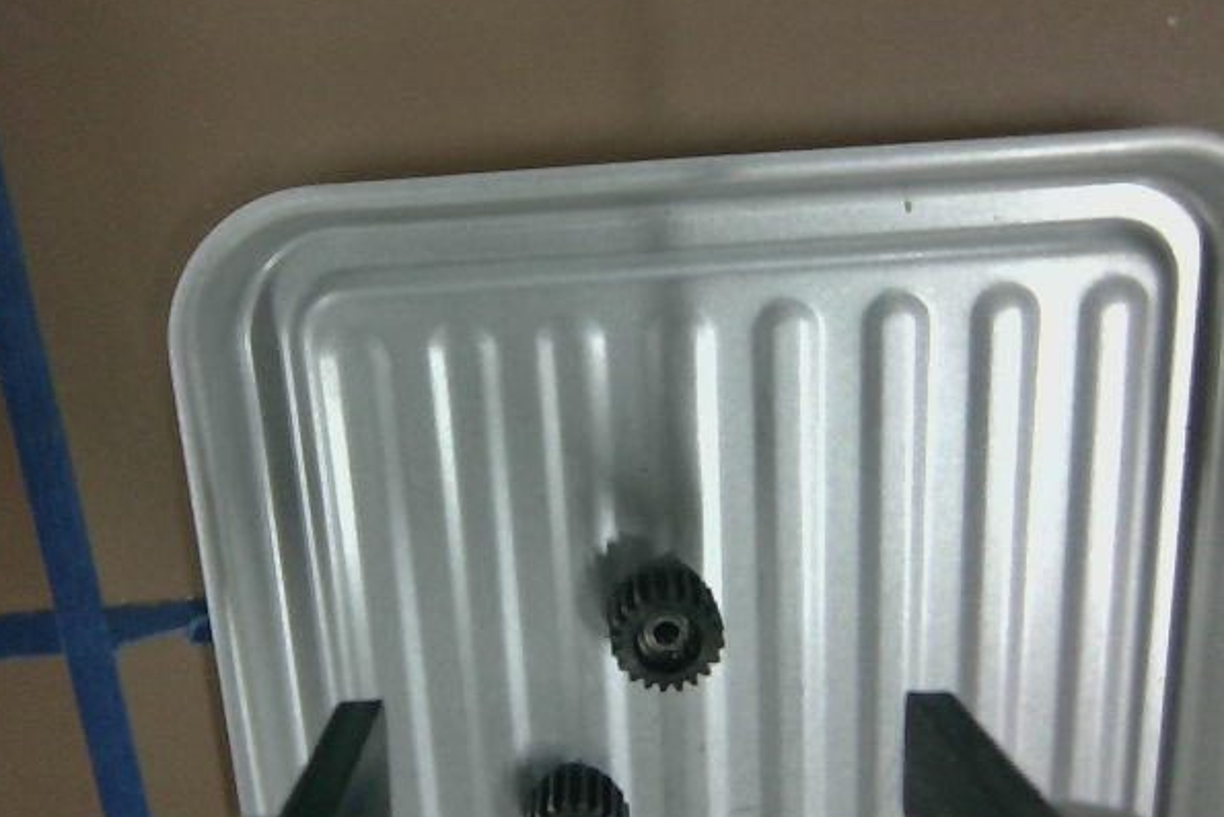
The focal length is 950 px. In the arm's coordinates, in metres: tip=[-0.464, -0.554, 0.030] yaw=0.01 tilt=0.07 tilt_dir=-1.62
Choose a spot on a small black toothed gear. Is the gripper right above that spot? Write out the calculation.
Small black toothed gear: pixel (577, 813)
Going straight down, the gripper lands at: (635, 680)
Offset right in the image ≈ -0.011 m
Offset up in the image ≈ -0.029 m
Image right, in the arm's axes = (cos(yaw), sin(yaw)) = (cos(0.01), sin(0.01)) = (1.000, 0.010)
Image up, in the arm's axes = (-sin(yaw), cos(yaw)) = (-0.010, 1.000)
Move = offset right · image right + offset up · image up = -0.011 · (1.000, 0.010) + (-0.029) · (-0.010, 1.000) = (-0.011, -0.029) m
Target = tip + move = (-0.464, -0.554) + (-0.011, -0.029) = (-0.475, -0.583) m
Distance to move = √((-0.011)² + (-0.029)²) = 0.031 m
Lined up (within 0.02 m)? 0.031 ≥ 0.02, so no
